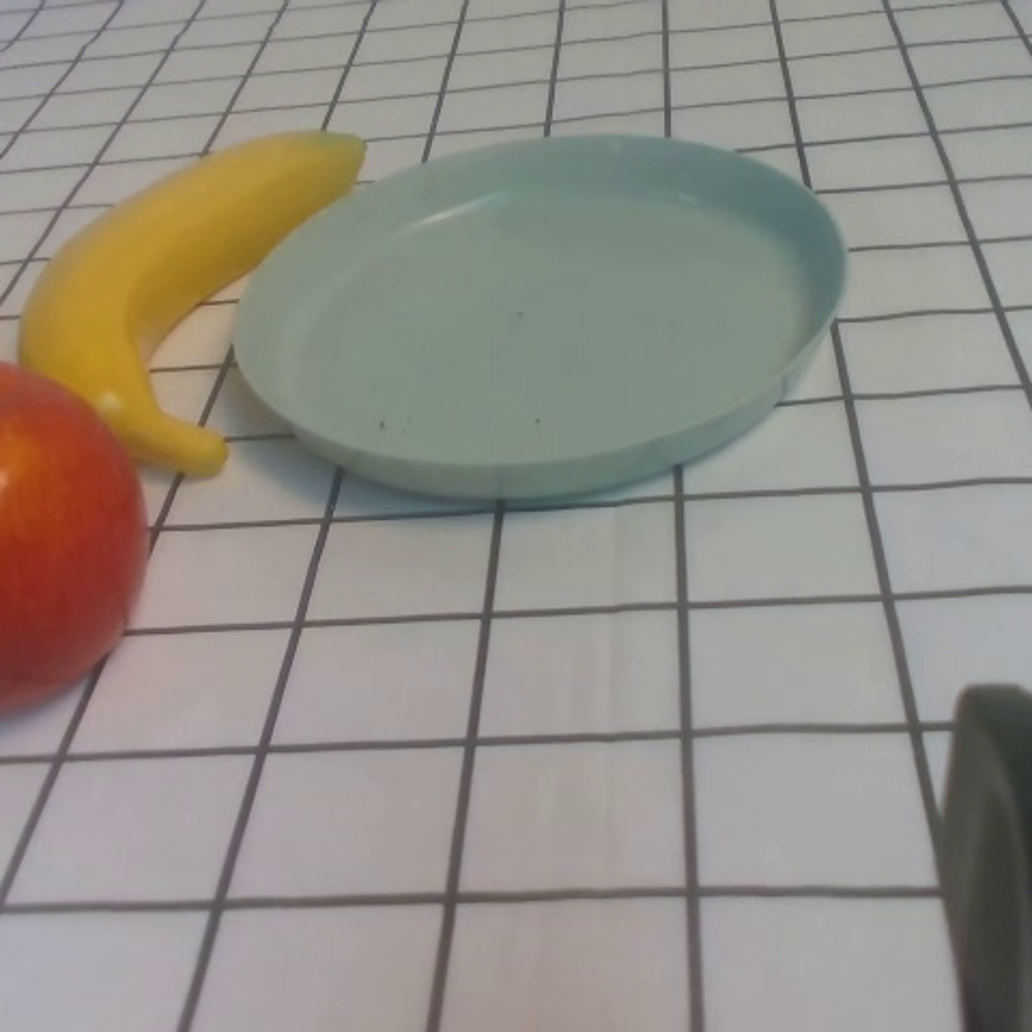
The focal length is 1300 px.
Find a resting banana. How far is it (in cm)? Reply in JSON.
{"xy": [198, 231], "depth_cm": 43.0}
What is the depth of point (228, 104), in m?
0.572
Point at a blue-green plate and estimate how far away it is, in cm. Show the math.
Pixel: (547, 317)
Edge pixels: (234, 333), (837, 303)
Size in the image = √((837 - 234)² + (333 - 303)²) = 604 px
Real size ≈ 18.1 cm
Depth = focal length × real size / size in the image = 1300 × 18.1 / 604 = 39.0 cm
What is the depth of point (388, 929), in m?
0.258
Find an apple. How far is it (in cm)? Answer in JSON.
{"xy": [7, 499], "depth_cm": 28.4}
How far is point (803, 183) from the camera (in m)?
0.458
